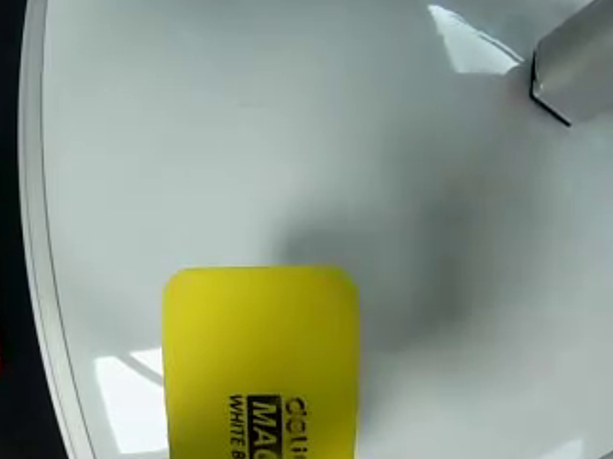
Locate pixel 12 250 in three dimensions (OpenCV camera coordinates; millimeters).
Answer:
(-170, 6, 189)

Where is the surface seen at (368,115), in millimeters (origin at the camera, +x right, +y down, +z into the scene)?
(34, -62, 210)

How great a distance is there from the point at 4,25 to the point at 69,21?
68 millimetres

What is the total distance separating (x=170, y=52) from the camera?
207mm

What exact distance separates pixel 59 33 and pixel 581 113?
344 mm

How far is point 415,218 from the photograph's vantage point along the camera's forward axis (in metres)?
0.204

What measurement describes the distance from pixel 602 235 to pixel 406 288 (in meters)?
0.152

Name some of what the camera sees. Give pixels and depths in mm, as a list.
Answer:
- eraser [261,381]: 93 mm

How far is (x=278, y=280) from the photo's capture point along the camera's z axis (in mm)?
97

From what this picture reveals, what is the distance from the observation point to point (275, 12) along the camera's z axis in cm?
21.6

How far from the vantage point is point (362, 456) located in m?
0.185

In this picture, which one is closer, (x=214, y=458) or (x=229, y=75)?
(x=214, y=458)

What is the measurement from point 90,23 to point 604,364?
0.400m

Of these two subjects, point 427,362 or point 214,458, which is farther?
point 427,362

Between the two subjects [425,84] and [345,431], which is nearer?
[345,431]

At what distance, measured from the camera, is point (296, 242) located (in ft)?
0.646

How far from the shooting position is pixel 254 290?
0.311 feet

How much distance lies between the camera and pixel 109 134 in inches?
7.76
